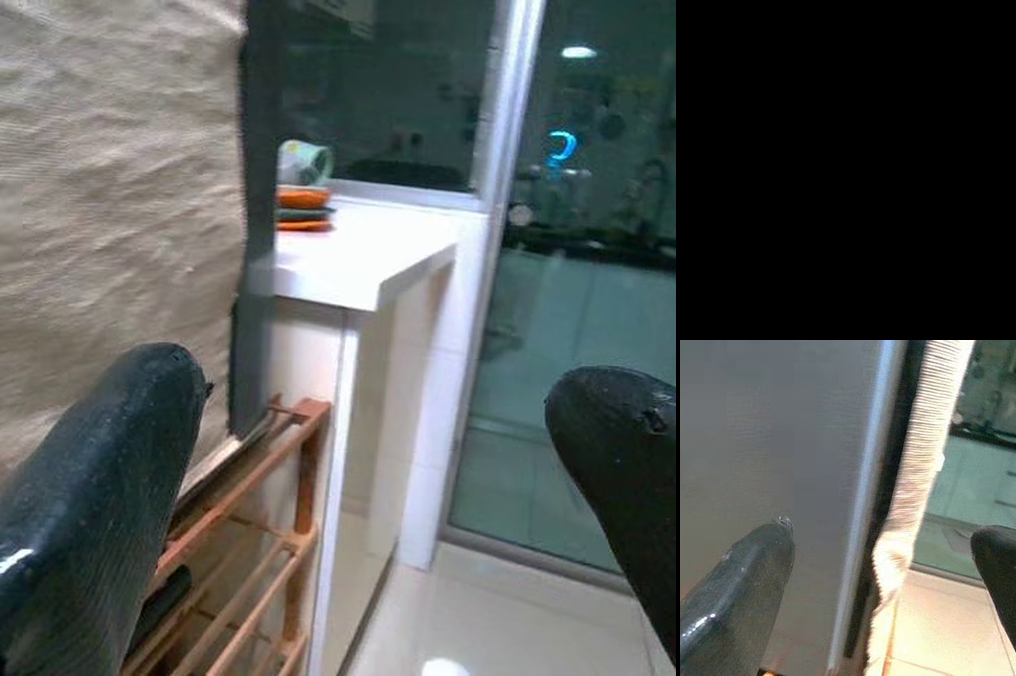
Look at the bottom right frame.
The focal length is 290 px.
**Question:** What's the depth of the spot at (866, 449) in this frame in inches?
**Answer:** about 5.4 inches

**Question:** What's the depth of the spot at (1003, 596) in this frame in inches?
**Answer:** about 3.1 inches

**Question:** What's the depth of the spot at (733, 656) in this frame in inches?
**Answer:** about 2.4 inches

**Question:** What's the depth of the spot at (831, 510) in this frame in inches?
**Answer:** about 6.1 inches

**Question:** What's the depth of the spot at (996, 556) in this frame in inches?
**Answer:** about 3.2 inches

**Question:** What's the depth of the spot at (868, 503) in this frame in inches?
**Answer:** about 5.9 inches

